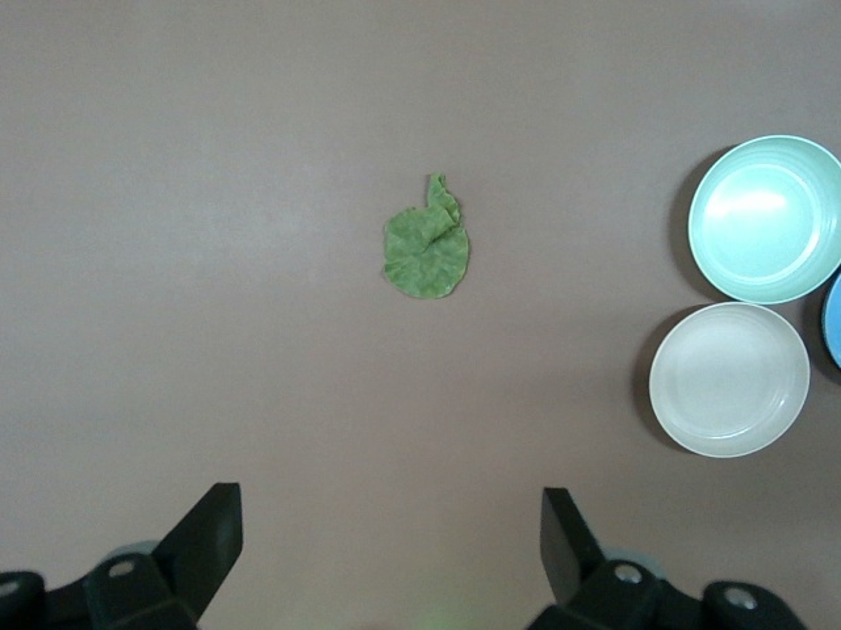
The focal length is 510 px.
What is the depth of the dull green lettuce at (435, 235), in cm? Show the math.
Physical span ≈ 9.8 cm
Edges: (385, 235), (465, 235)
Span in the image = 465 − 385 = 80 px
Distance from the camera = focal length × physical span ÷ span in the image = 510 × 9.8 ÷ 80 = 62.5 cm
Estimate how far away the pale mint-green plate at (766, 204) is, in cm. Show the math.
Physical span ≈ 19.6 cm
Edges: (764, 137), (764, 303)
Span in the image = 303 − 137 = 166 px
Distance from the camera = focal length × physical span ÷ span in the image = 510 × 19.6 ÷ 166 = 60.2 cm
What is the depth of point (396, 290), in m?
0.638
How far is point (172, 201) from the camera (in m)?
0.626
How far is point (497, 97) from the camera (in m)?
0.607
